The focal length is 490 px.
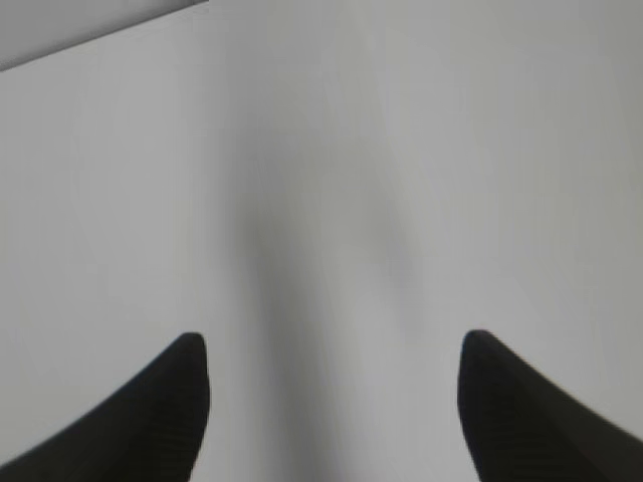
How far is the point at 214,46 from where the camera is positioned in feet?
1.352

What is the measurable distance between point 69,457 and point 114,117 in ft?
1.291

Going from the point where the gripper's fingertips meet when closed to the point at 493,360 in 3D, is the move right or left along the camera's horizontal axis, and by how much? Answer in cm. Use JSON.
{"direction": "right", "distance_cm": 3.2}

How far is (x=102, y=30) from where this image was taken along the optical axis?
43.8 cm

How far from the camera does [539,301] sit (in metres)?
0.353

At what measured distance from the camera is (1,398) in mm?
405

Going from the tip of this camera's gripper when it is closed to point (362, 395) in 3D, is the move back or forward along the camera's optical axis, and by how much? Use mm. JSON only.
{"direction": "forward", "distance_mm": 245}

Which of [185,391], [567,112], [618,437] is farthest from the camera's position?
[567,112]

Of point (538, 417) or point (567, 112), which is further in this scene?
point (567, 112)

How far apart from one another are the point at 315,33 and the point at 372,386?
27.8 centimetres

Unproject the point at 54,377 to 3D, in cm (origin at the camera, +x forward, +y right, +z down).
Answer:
(40.0, -21.4, 12.3)

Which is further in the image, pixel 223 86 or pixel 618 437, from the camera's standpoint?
pixel 223 86

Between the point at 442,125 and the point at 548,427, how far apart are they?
0.320m

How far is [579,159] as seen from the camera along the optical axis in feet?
1.176

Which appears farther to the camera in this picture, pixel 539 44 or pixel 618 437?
pixel 539 44

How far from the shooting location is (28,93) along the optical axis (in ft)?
1.424

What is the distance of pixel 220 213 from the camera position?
0.395m

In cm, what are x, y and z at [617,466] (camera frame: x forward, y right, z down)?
(6.8, 4.0, 3.3)

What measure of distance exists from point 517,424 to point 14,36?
1.551 ft

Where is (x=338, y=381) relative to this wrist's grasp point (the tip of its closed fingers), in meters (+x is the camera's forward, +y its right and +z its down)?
(0.248, 0.010, 0.081)

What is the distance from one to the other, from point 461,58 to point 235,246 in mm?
227

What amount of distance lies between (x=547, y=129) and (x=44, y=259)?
40.9cm

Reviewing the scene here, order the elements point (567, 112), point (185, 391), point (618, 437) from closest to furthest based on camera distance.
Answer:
point (618, 437) → point (185, 391) → point (567, 112)

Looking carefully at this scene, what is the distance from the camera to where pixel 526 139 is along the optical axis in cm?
36.5

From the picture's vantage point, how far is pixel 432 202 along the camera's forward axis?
371mm

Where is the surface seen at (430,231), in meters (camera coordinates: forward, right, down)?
(0.369, 0.081, 0.005)

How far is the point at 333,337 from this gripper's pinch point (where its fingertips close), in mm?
257
